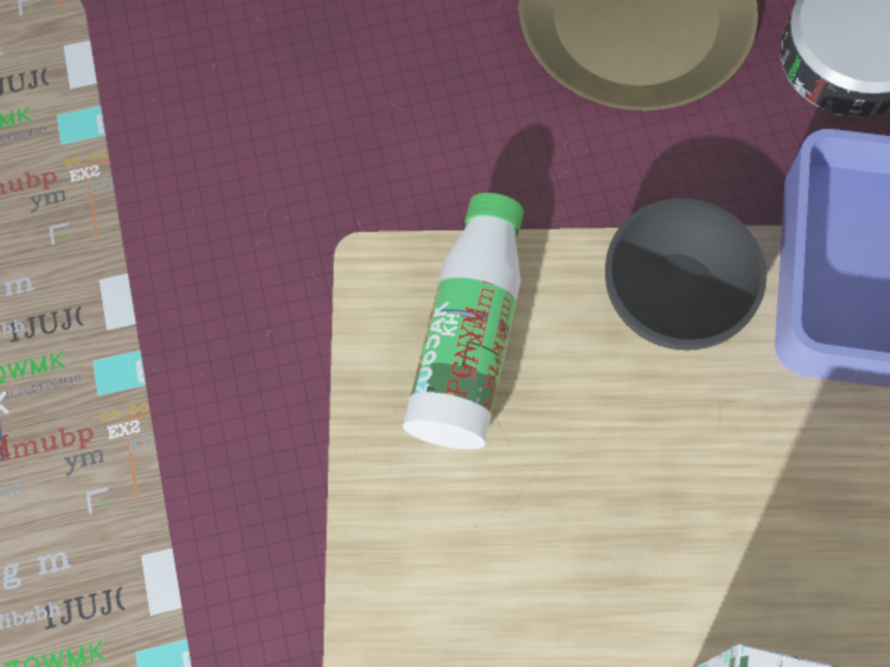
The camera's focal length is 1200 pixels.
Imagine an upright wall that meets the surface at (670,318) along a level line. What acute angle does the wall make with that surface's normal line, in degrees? 0°
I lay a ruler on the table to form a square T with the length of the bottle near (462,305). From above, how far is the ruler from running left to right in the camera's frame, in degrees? 15°
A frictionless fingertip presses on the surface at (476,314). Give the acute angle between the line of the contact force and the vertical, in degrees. 11°
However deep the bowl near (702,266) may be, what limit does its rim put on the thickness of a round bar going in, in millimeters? 79 mm
